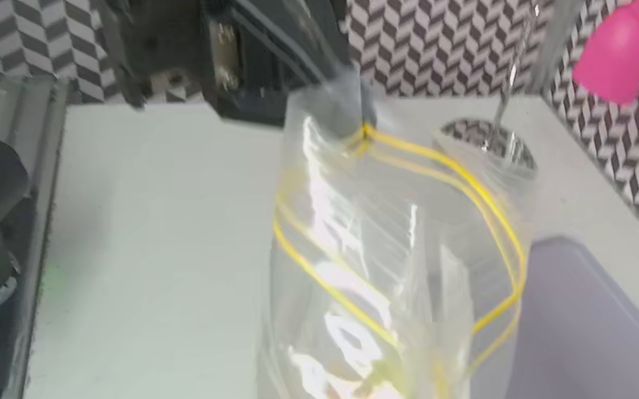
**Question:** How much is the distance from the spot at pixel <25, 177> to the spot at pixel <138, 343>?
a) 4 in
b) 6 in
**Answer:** b

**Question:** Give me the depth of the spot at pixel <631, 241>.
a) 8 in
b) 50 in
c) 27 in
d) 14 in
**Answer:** c

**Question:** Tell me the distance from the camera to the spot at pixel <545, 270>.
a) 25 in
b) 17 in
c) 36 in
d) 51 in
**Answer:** a

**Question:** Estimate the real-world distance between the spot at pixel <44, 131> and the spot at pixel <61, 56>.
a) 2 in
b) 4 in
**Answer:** b

